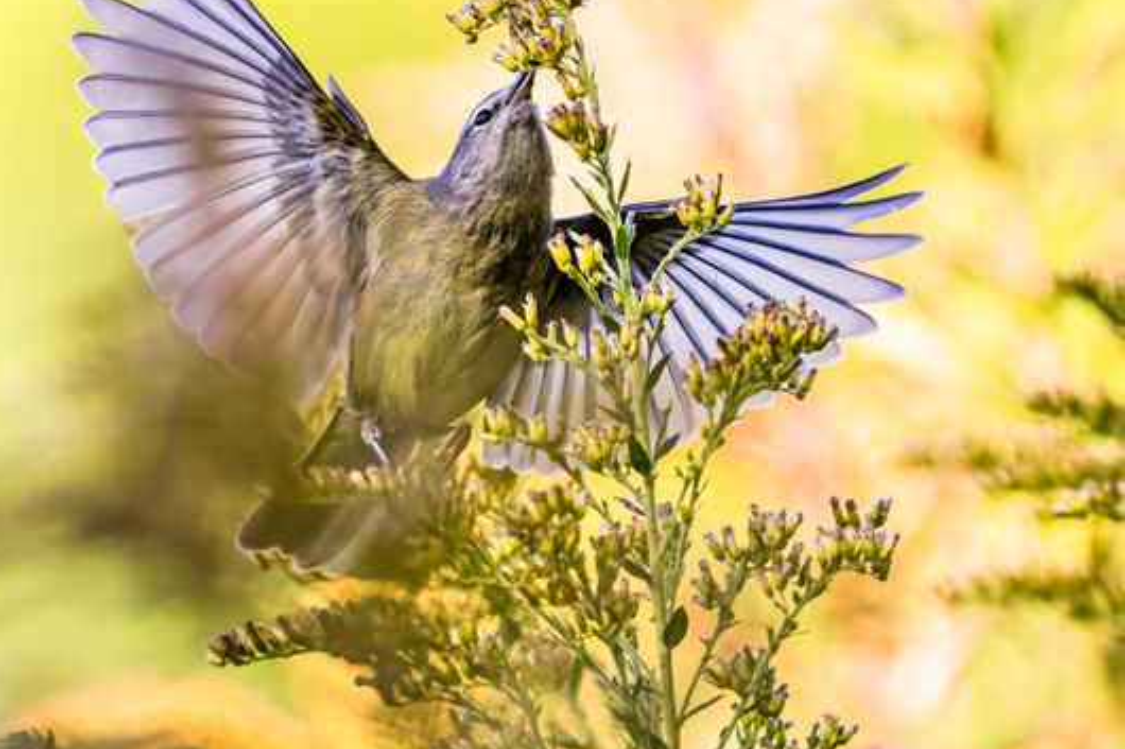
Which sits in front relative to the camera, the small bird at (397,242) or the spot at (1123,501)? Answer in JSON.
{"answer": "spot at (1123,501)"}

At what distance from the camera does the spot at (693,37) appear (centimetres)? Answer in JSON.
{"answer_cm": 80.6}

Quick one: depth of the spot at (158,39) (centimetres)? Answer in JSON.
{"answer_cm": 59.8}

distance camera the spot at (18,554)
Measure in centimetres. Answer in JSON.
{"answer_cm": 41.8}

How far off is the spot at (1123,501) from the small bird at (397,242) (centimetres)? Answer in JSON.
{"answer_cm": 22.4}

